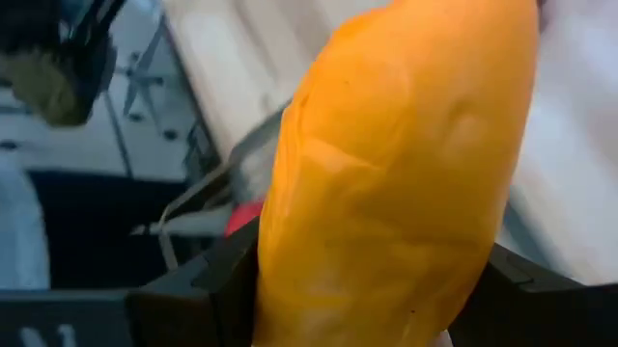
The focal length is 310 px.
(1) Between the orange fruit at <396, 183> and point <95, 22>, how far is it, in millimetres?
Solution: 799 mm
(2) Is the orange fruit at <396, 183> more distant from the camera than 30 mm? Return a boolean.
Solution: true
(3) How much more remote from the camera is point <95, 22> than point <270, 323>, in millimetres?
Solution: 557 mm
(4) Need the farther of point <405, 333> and point <599, 199> from the camera.
Solution: point <599, 199>
(5) Along the viewing direction, how far away is point <367, 226>, in millimetres?
Solution: 61 mm
(6) Which of point <91, 52> and point <368, 152> is at the front, depth-wise?
Solution: point <368, 152>
(7) Give me the direct distance from point <367, 226> to point <270, 323>. In millimetres, please.
Solution: 37 mm
(8) Estimate the real-world distance between point <91, 52> and point <405, 333>. In millimetres, please.
Solution: 852 mm
